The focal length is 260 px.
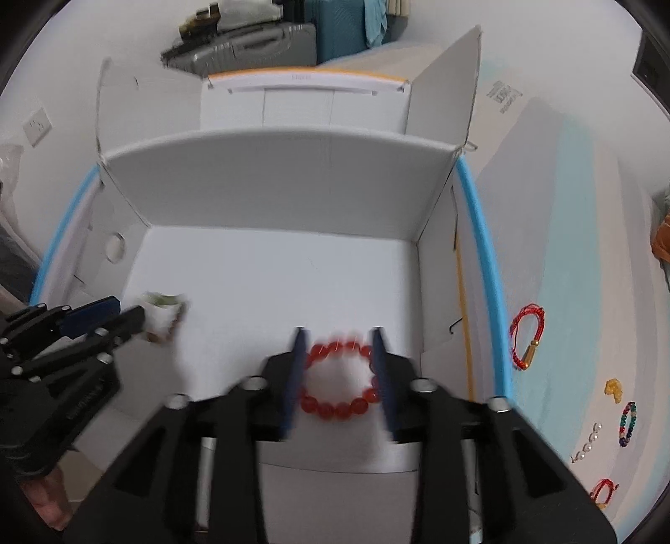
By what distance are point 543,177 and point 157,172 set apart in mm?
623

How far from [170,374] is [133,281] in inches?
4.88

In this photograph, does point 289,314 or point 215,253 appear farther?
point 215,253

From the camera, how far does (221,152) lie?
0.171 meters

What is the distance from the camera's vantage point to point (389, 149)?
166 mm

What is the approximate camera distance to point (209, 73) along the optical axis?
422 mm

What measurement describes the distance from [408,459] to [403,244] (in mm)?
202

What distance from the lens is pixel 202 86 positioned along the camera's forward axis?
302mm

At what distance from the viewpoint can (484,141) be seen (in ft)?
1.356

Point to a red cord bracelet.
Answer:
[526, 337]

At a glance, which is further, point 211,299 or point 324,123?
point 324,123

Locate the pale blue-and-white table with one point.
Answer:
(565, 260)

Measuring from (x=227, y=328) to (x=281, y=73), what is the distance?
370 mm

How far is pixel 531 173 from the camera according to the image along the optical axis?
1.243 ft

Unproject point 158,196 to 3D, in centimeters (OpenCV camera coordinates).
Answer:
(-19.2, -8.1, 21.1)

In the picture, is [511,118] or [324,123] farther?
[511,118]

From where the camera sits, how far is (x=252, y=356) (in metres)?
0.199

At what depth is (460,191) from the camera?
15.1 cm

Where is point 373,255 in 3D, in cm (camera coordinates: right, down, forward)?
(3.0, -1.7, 25.0)
